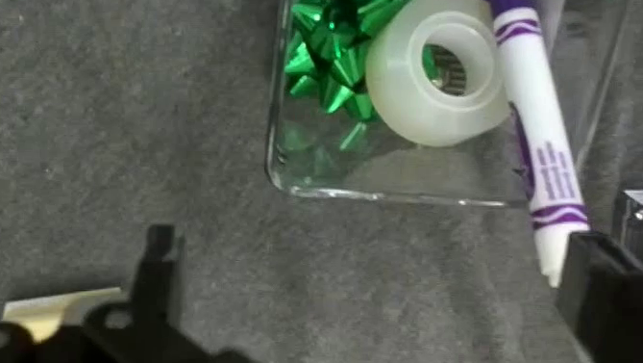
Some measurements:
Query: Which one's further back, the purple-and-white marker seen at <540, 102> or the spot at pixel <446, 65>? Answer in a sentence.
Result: Of the purple-and-white marker seen at <540, 102> and the spot at pixel <446, 65>, the camera is farther from the spot at pixel <446, 65>.
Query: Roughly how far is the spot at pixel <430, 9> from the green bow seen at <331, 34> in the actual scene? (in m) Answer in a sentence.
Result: The estimated distance from the green bow seen at <331, 34> to the spot at pixel <430, 9> is 0.036 m.
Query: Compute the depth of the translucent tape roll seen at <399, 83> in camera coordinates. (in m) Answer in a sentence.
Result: The image puts the translucent tape roll seen at <399, 83> at a depth of 0.252 m.
